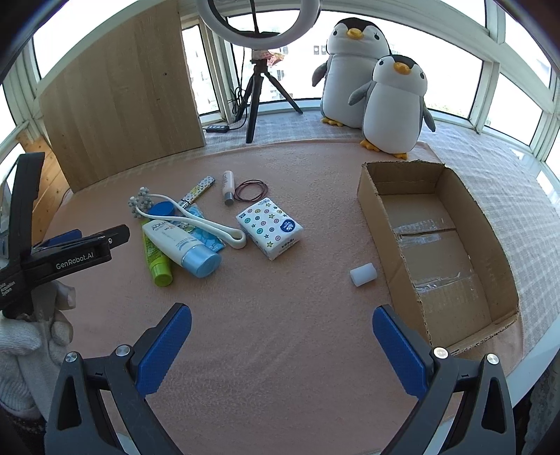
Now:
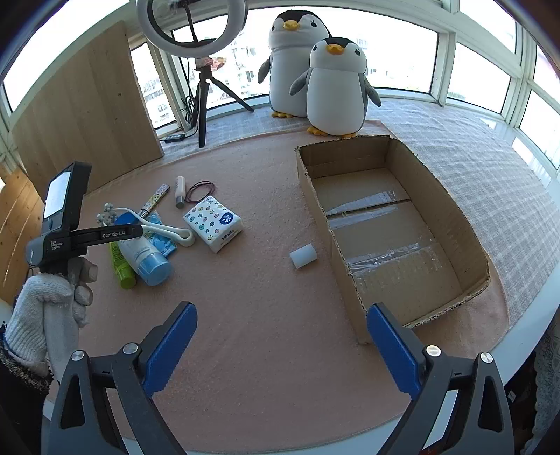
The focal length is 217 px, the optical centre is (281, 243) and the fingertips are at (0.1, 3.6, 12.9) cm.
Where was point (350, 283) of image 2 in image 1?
[418, 307]
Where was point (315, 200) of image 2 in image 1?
[386, 220]
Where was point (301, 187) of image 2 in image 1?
[360, 202]
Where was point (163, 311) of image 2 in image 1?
[206, 316]
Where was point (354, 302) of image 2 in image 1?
[414, 325]
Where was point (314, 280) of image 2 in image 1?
[372, 299]
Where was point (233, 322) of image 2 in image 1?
[288, 335]
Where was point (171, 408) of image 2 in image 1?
[207, 420]
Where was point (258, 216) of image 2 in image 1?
[317, 227]
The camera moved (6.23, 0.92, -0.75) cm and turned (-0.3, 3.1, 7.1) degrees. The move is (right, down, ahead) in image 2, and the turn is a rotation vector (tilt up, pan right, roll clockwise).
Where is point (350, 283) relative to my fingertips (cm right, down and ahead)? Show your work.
Same point in image 1: (418, 307)
Lens distortion: too large to triangulate
Estimated depth ~ 17.7 cm
Right of the camera ~ 6.0 cm
Down from the camera ~ 3.5 cm
From the fingertips = (right, down, depth) - fingertips = (6.0, 3.5, 17.7) - (0.1, 3.6, 12.9) = (5.9, -0.1, 4.8) cm
Between the fingers? no
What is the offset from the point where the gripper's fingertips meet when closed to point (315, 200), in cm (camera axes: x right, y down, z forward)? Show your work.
Same point in image 1: (386, 220)
Lens distortion: too large to triangulate
Estimated depth ~ 22.8 cm
Right of the camera ~ 3.7 cm
Down from the camera ~ -4.6 cm
From the fingertips = (right, down, depth) - fingertips = (3.7, -4.6, 22.8) - (0.1, 3.6, 12.9) = (3.6, -8.2, 9.9) cm
Between the fingers? no
